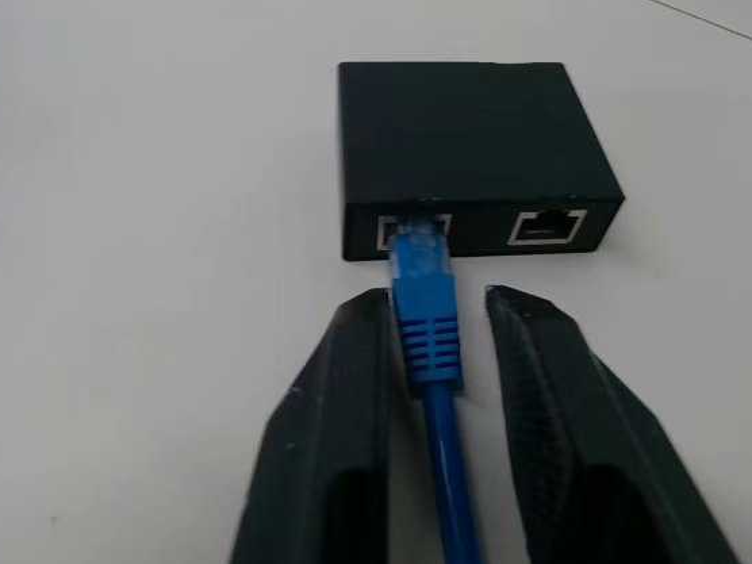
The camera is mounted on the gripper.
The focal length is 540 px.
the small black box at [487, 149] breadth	5.8 cm.
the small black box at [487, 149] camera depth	11.6 cm.
